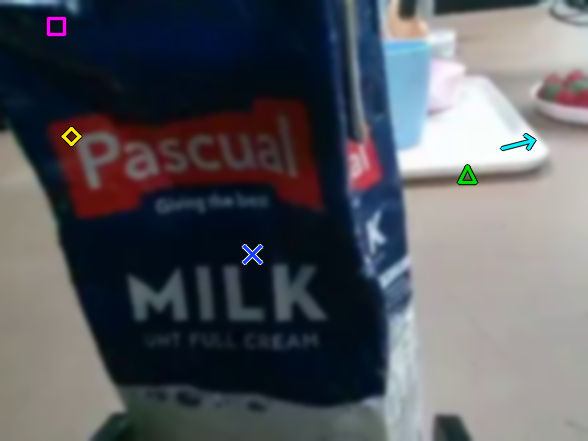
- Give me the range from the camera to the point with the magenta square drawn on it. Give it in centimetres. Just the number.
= 8.6
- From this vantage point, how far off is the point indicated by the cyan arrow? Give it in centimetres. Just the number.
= 50.6
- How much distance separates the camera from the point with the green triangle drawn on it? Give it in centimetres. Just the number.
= 47.2
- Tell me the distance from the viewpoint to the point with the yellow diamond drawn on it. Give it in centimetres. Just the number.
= 9.7
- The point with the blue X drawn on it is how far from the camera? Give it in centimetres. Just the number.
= 10.1
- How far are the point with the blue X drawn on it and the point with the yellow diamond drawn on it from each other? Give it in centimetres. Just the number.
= 4.0
